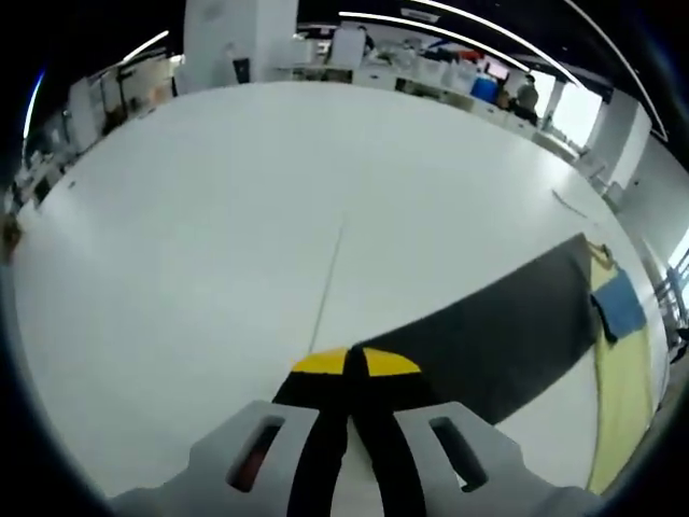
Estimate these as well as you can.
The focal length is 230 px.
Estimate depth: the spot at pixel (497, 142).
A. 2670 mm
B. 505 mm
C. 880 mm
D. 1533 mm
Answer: B
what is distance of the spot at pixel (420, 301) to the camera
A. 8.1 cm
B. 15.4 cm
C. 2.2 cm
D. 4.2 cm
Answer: B
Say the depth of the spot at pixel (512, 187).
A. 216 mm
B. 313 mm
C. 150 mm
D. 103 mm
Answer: B
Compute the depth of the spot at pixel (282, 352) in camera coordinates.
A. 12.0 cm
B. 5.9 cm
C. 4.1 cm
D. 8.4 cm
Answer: A
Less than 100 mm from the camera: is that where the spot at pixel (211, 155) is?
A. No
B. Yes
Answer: A
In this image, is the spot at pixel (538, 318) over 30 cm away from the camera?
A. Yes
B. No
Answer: B
